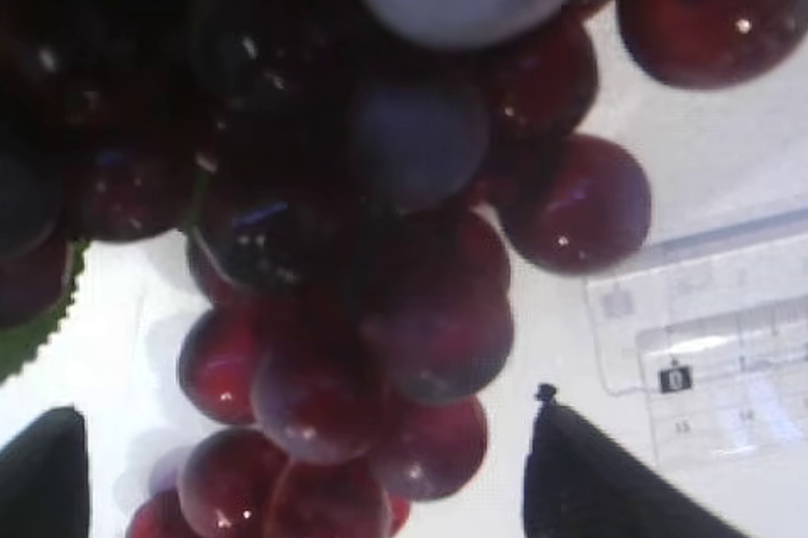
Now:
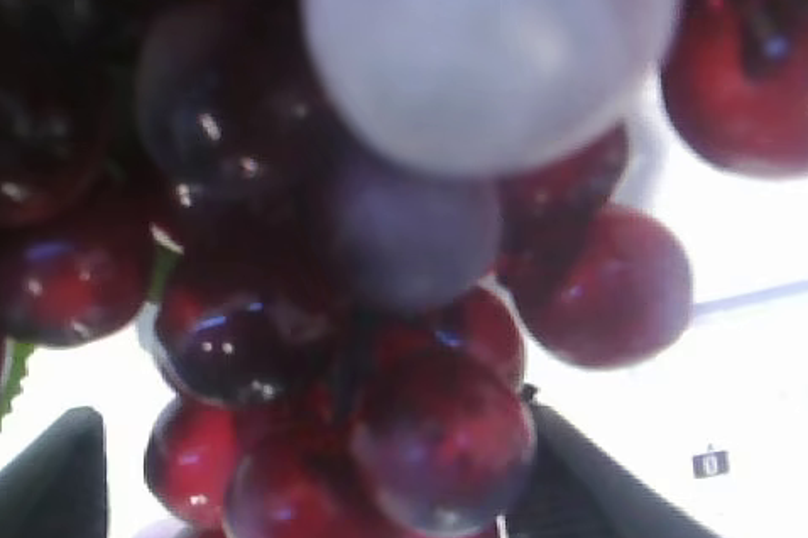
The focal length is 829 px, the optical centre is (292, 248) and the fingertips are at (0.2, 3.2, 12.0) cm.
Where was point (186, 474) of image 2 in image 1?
[215, 376]
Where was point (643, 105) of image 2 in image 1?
[606, 41]
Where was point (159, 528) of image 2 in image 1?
[179, 452]
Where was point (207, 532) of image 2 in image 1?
[231, 430]
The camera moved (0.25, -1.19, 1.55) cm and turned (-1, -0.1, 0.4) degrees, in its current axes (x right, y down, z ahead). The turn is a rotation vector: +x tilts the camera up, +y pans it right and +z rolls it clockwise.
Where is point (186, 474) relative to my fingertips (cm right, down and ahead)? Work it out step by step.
Match in image 1: (215, 376)
Lens distortion: small
Without the rotation = (215, 376) rotated by (1, 0.1, -0.4) degrees = (217, 362)
Shift in y = 362 − 474 = -112 px
Pixels from centre = 362 − 248 = 114 px
Depth = (focal length × move down − pixels from centre × move ahead) / shift = (829 × (-1.19) − 114 × 1.55) / (-112) = (-986.51 − 176.7) / (-112) = -1163.21 / (-112) = 10.4 cm
Right of the camera = (x − centre x) × depth / focal length = (186 − 292) × 10.4 / 829 = -1.3 cm
Down from the camera = (y − centre y) × depth / focal length = (474 − 248) × 10.4 / 829 = 2.8 cm
From the fingertips = (right, down, depth) − fingertips = (-1.3, 2.8, 10.4) − (0.2, 3.2, 12.0) = (-1.5, -0.4, -1.6) cm
Between the fingers? yes
